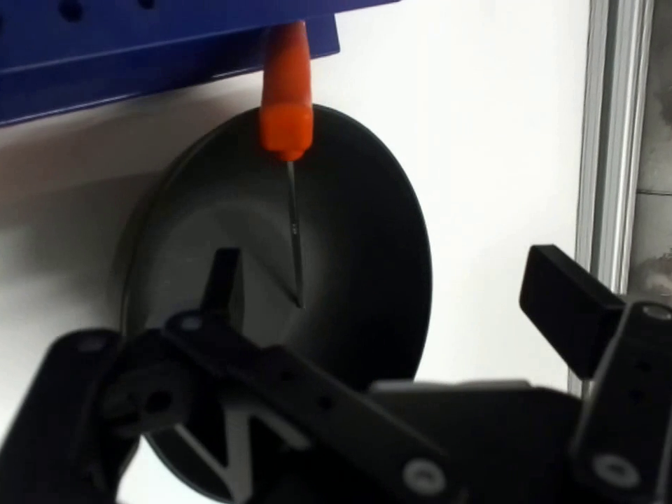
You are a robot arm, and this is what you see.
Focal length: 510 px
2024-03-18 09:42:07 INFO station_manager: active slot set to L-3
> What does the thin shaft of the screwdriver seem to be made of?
It seems to be made of metal.
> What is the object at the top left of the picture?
It is part of a dark blue rack with holes in it.
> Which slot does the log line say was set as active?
Slot L-3
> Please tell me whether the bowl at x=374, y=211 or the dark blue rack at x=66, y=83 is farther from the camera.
bowl
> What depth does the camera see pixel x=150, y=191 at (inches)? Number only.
8.5
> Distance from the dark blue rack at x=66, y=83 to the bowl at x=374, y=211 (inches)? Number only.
5.7
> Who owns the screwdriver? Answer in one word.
Unknown
